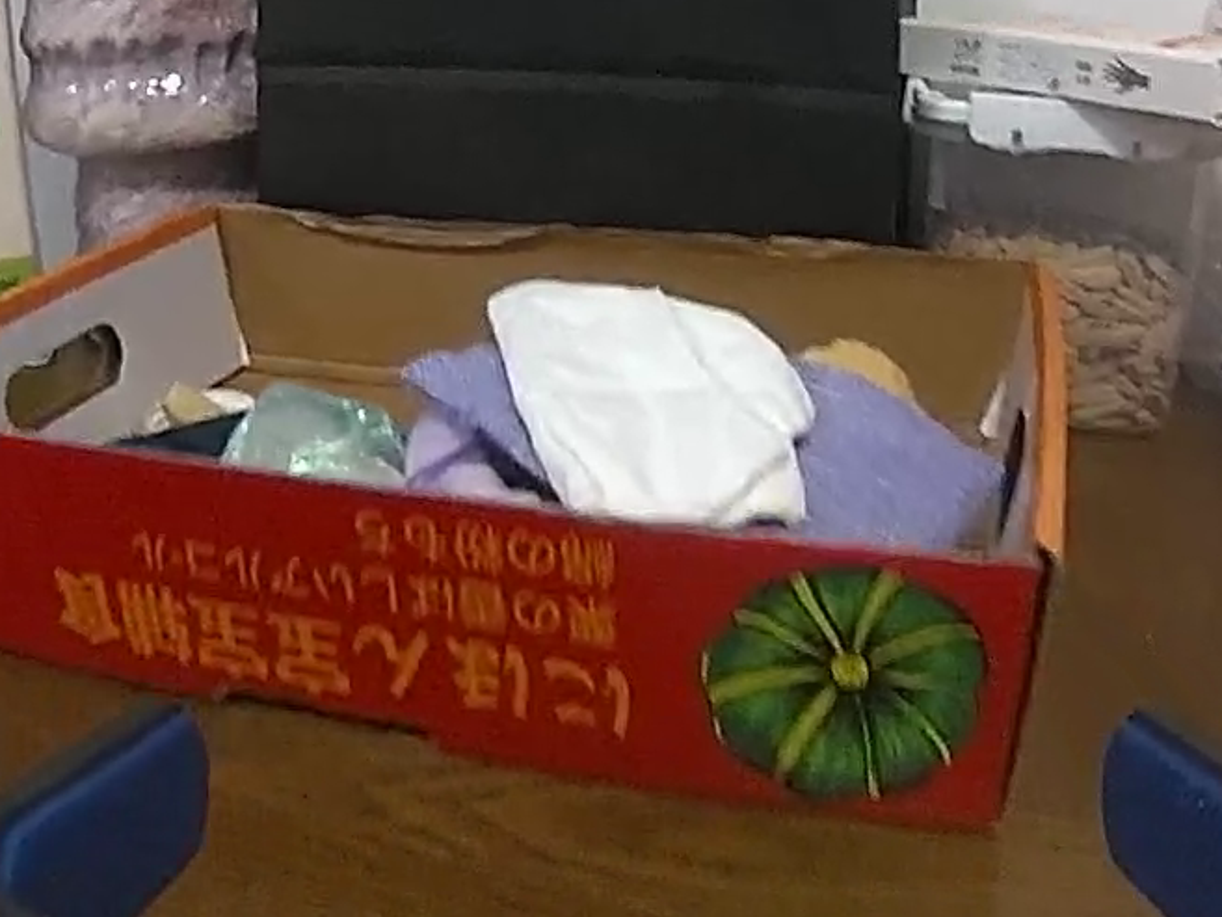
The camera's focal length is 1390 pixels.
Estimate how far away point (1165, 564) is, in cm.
40.9
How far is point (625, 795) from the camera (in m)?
0.305
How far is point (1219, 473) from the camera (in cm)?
47.0
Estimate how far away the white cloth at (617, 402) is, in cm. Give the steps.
Physical size ≈ 7.6 cm
Edge pixels: (513, 395), (812, 415)
Size in the image = √((812 − 513)² + (415 − 395)²) = 300 px
Depth = focal length × physical size / size in the image = 1390 × 7.6 / 300 = 35.2 cm
